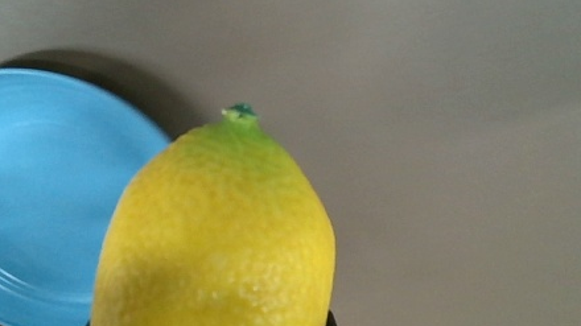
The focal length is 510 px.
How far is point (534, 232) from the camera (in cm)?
31.4
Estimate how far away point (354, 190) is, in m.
0.31
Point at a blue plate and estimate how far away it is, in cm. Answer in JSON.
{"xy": [12, 163], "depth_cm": 32.2}
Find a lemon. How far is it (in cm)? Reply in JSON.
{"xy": [211, 291], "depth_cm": 12.2}
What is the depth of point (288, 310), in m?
0.13
